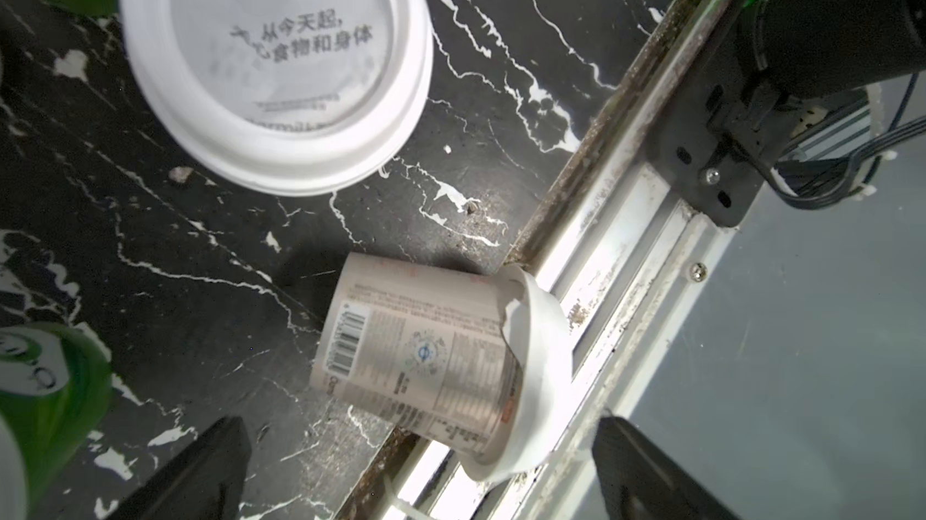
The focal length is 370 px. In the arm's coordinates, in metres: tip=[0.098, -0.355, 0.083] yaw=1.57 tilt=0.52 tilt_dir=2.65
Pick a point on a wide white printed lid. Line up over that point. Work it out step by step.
Wide white printed lid: at (276, 11)
Spot straight below the gripper: (406, 399)
Gap right in the image ≈ -0.035 m
Gap up in the image ≈ 0.099 m
Image right, in the arm's axes = (cos(yaw), sin(yaw)) = (cos(1.57), sin(1.57)) = (0.001, 1.000)
Image up, in the arm's axes = (-sin(yaw), cos(yaw)) = (-1.000, 0.001)
Move = gap right · image right + gap up · image up = -0.035 · (0.001, 1.000) + 0.099 · (-1.000, 0.001) = (-0.099, -0.035) m
New position = tip + move = (0.098, -0.355) + (-0.099, -0.035) = (-0.001, -0.390) m
Length of the move = √((-0.099)² + (-0.035)²) = 0.105 m
Lined up before the move (within 0.02 m)? 0.105 ≥ 0.02, so no
